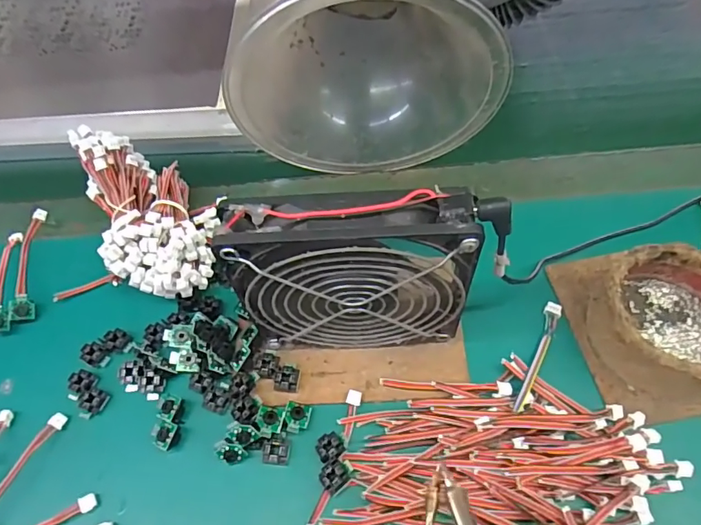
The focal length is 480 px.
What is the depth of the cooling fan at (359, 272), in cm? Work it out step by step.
Edges: (214, 254), (483, 242)
Physical size ≈ 14.6 cm
Size in pixels = √((483 − 214)² + (254 − 242)²) = 269 px
Depth = focal length × physical size / size in pixels = 480 × 14.6 / 269 = 26.1 cm
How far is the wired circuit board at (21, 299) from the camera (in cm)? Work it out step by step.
Edges: (36, 209), (22, 321)
Physical size ≈ 8.3 cm
Size in pixels = √((36 − 22)² + (321 − 209)²) = 113 px
Depth = focal length × physical size / size in pixels = 480 × 8.3 / 113 = 35.3 cm
